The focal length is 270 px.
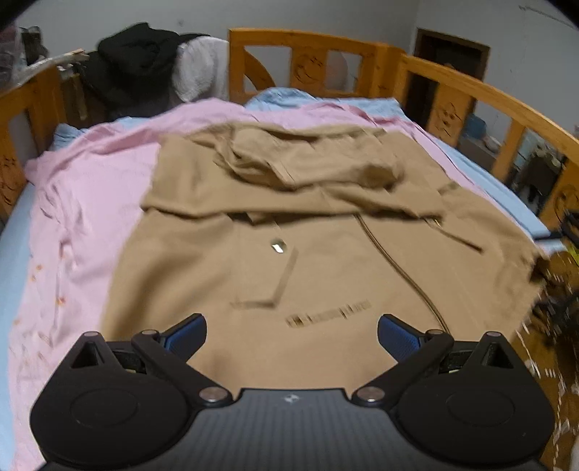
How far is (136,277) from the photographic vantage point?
185 mm

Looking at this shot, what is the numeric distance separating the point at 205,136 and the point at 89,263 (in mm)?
309

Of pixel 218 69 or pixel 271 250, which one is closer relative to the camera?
pixel 271 250

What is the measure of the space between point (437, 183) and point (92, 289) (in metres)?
0.503

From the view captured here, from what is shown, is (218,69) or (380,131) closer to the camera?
(380,131)

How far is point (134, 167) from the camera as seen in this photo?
1.158 feet

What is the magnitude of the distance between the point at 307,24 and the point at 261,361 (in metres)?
2.624

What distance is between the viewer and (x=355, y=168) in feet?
1.123

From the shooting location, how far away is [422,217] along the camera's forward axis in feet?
1.164

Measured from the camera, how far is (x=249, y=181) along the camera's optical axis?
35.1 centimetres

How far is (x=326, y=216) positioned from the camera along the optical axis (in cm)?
33.6

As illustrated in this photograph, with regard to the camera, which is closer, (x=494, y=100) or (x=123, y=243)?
(x=123, y=243)

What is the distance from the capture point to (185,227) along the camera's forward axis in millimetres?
271

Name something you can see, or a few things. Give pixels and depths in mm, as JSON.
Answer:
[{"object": "dark doorway", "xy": [447, 52], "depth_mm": 1940}, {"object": "wooden-railed bed", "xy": [481, 91], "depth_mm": 491}, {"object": "white garment", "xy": [203, 69], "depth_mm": 838}]

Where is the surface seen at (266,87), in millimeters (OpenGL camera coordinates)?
(-116, 722, -1029)

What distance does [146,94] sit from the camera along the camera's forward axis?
2.342ft

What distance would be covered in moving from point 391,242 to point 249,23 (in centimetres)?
230.6

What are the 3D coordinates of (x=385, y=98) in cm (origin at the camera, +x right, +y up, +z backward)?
(32.8, 53.2, -79.5)
